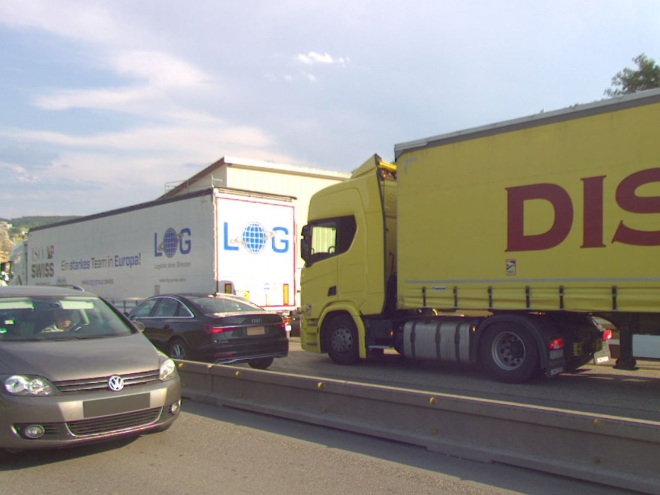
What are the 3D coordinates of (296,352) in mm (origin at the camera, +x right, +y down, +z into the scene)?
(-568, 1758, 10177)

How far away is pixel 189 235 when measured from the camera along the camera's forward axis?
15462mm

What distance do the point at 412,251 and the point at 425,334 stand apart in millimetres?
1426

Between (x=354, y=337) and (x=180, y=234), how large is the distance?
256 inches

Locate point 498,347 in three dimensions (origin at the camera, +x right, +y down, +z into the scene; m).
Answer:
(2.69, 1.55, 9.12)

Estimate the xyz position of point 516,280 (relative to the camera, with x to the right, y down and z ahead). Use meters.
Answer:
(2.86, 0.49, 8.79)

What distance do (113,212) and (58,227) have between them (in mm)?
4516

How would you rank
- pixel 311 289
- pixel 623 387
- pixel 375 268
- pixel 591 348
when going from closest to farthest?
pixel 623 387 < pixel 591 348 < pixel 375 268 < pixel 311 289

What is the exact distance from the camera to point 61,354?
19.4 feet

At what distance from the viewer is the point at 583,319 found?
9911 mm

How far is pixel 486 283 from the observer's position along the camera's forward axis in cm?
915

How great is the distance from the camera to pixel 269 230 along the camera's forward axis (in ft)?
52.2

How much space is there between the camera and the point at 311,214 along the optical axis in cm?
1246

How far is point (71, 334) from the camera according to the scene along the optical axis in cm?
642

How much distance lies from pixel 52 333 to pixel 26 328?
3.78 ft

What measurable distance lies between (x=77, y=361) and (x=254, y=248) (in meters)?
9.81

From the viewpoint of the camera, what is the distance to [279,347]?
9822mm

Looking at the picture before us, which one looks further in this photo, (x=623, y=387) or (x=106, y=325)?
(x=623, y=387)

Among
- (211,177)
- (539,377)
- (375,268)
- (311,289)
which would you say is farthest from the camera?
(211,177)

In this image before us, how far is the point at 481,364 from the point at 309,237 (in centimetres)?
463

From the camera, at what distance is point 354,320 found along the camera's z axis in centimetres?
1120

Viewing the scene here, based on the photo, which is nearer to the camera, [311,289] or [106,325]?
[106,325]

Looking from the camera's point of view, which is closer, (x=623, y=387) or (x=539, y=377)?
(x=623, y=387)
